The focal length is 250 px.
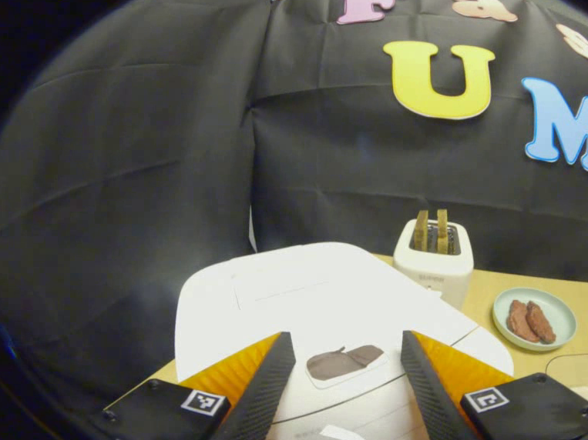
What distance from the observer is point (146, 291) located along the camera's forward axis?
700mm

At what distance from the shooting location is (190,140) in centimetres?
75.0

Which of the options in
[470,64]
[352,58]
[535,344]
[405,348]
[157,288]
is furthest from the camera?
[157,288]

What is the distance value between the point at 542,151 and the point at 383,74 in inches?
21.42

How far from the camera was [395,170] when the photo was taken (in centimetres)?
66.5

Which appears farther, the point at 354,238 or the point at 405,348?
the point at 354,238

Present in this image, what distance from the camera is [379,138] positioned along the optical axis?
2.175 feet

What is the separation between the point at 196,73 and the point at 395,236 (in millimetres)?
951

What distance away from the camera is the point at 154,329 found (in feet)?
2.336

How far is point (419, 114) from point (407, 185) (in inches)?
9.81

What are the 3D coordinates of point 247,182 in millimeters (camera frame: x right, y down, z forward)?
(-189, -169, 969)

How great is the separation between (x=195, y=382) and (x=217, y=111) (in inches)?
36.15

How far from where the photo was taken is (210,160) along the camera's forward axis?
0.825m

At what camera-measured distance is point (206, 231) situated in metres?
0.866

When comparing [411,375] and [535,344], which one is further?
[535,344]

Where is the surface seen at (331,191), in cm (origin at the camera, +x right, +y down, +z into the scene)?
(12.3, -10.9, 80.0)

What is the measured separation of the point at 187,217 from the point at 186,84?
1.730 feet

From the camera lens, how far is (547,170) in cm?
38.6

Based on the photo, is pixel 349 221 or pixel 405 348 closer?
pixel 405 348

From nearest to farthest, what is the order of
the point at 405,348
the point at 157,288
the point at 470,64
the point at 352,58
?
the point at 405,348, the point at 470,64, the point at 352,58, the point at 157,288

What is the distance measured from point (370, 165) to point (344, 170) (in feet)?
0.282

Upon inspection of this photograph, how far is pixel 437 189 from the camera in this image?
0.614m

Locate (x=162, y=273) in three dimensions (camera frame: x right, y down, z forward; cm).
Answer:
(-46.4, 19.5, 74.5)
